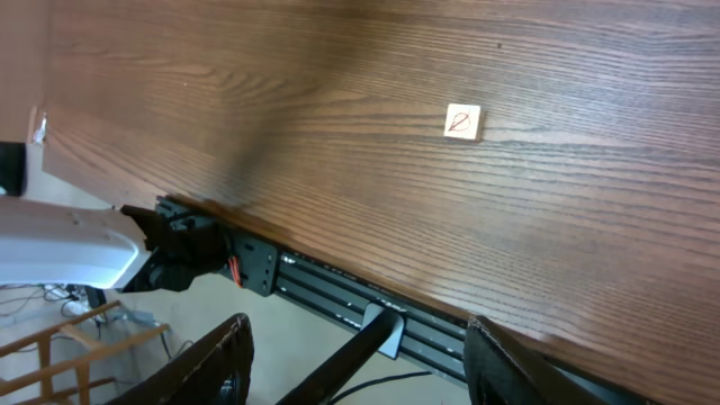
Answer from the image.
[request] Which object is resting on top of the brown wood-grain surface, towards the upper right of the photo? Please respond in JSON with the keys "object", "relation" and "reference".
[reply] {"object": "small pale square block with a red mark", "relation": "on", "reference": "brown wood-grain surface"}
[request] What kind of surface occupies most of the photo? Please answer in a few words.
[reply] A brown wood-grain tabletop.
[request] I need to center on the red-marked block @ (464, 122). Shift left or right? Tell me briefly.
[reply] The side of the gripper that the red-marked block @ (464, 122) is on is the right.
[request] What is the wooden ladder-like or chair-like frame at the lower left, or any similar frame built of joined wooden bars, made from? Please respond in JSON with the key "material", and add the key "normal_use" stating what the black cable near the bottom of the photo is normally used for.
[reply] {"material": "wood", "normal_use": "carrying electrical power or signals"}
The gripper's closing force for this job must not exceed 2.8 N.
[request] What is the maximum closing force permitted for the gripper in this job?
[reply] The maximum permitted closing force is 2.8 N.
